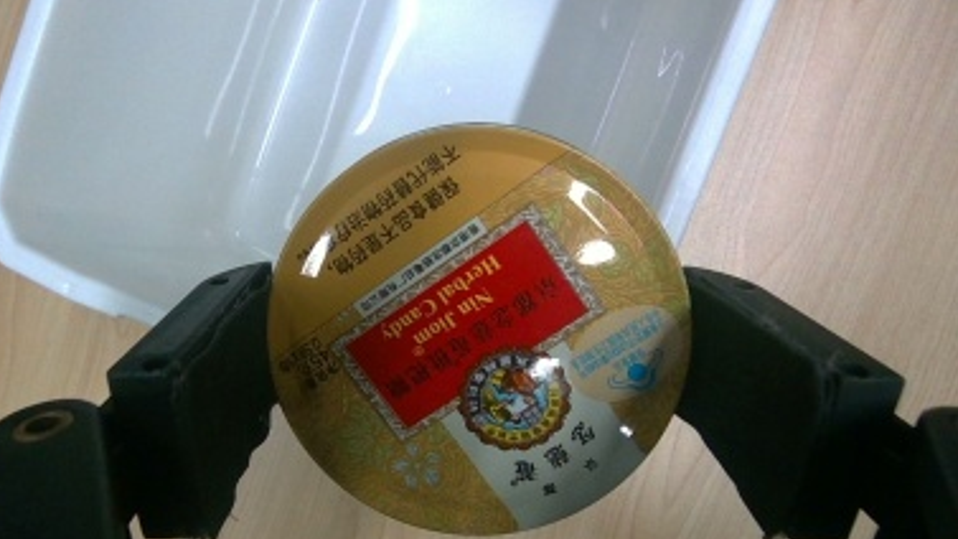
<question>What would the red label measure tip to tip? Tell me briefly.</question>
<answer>Probably 1.4 inches.</answer>
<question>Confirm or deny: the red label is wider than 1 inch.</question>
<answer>no</answer>
